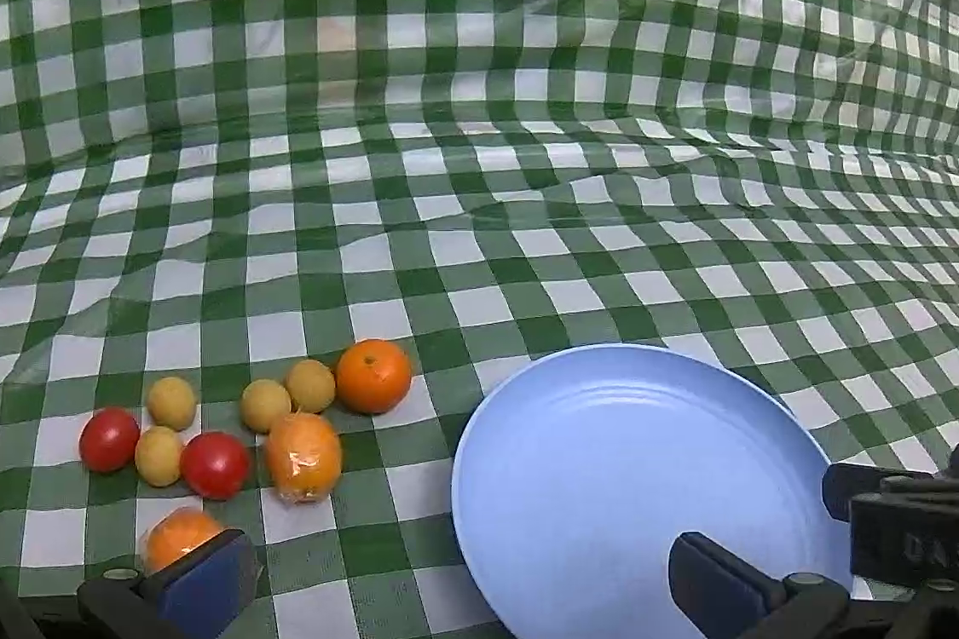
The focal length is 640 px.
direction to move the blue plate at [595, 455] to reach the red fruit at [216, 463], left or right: left
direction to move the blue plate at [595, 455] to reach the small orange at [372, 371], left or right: left
